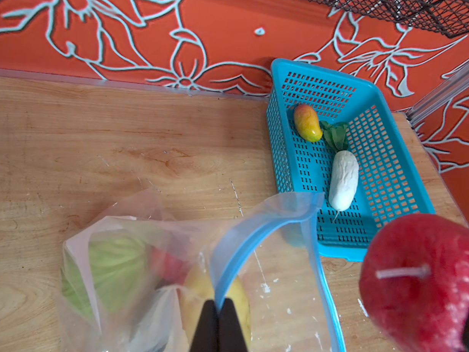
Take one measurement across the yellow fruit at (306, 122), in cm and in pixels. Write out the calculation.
Actual size ≈ 8.0 cm
Opposite edges: (301, 104), (312, 142)
Size in pixels = √((312 − 301)² + (142 − 104)²) = 40 px
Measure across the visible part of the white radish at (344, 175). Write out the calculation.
Actual size ≈ 11.9 cm
Opposite edges: (340, 210), (348, 151)
Size in pixels = √((348 − 340)² + (210 − 151)²) = 60 px
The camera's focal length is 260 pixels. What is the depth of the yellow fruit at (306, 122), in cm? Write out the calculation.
Distance = focal length × actual size ÷ size in pixels = 260 × 8.0 ÷ 40 = 52.0 cm
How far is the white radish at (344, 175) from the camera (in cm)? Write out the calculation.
Distance = focal length × actual size ÷ size in pixels = 260 × 11.9 ÷ 60 = 51.6 cm
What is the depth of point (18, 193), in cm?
35.9
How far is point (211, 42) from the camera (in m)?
0.484
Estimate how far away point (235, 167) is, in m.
0.485
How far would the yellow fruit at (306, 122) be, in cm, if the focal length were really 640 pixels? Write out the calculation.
Distance = focal length × actual size ÷ size in pixels = 640 × 8.0 ÷ 40 = 128.0 cm
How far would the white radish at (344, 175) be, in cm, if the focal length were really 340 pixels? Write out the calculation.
Distance = focal length × actual size ÷ size in pixels = 340 × 11.9 ÷ 60 = 67.4 cm
